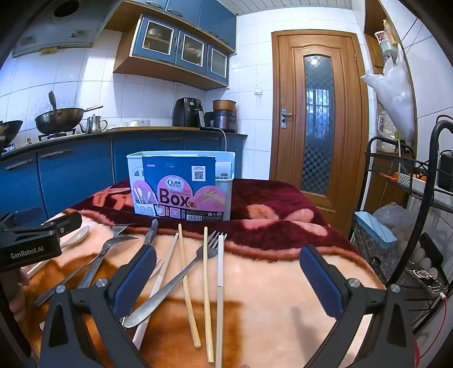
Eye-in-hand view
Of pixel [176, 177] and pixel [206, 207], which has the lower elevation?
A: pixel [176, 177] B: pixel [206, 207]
B
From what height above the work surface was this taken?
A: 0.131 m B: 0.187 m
A
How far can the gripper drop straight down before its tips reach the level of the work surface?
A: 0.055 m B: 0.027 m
A
